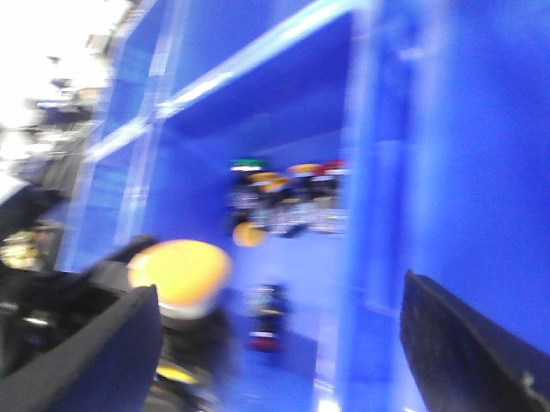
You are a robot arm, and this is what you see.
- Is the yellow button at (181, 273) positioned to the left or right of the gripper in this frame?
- Left.
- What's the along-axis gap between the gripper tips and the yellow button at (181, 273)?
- 73 millimeters.
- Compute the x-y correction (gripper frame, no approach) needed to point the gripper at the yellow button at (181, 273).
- Left by 46 millimeters, down by 32 millimeters.
